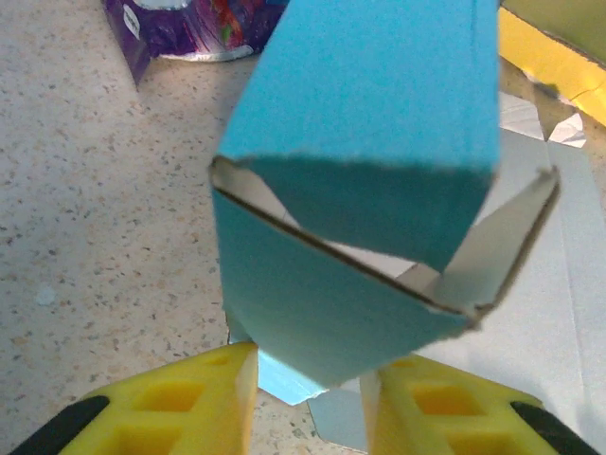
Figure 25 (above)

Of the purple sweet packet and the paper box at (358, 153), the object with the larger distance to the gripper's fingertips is the purple sweet packet.
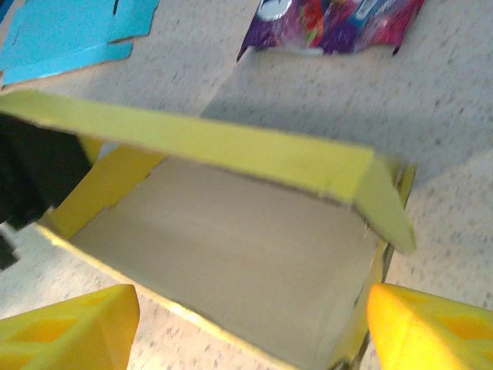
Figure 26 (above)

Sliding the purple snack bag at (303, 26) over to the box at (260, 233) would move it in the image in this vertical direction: down.
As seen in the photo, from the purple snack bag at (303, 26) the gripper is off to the left.
